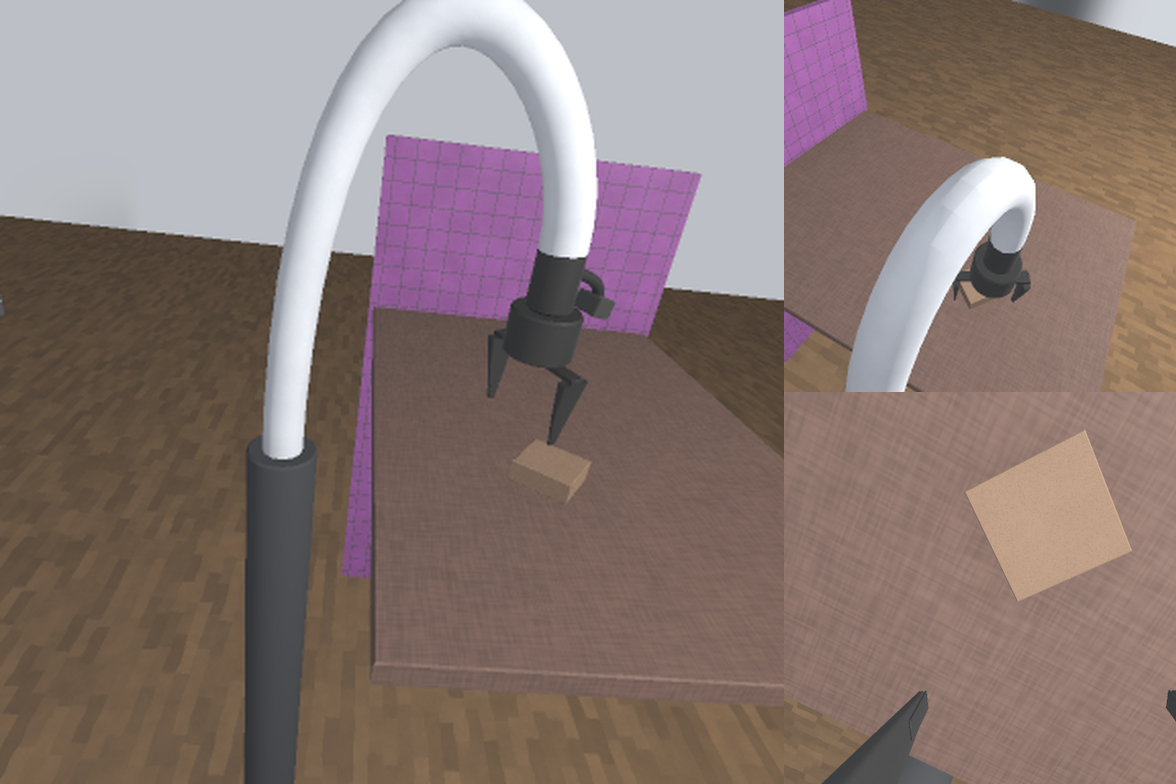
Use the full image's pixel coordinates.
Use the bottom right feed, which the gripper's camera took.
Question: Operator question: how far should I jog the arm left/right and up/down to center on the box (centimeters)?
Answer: Right 0.6 cm and up 7.9 cm

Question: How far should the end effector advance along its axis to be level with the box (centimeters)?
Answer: About 7.9 cm

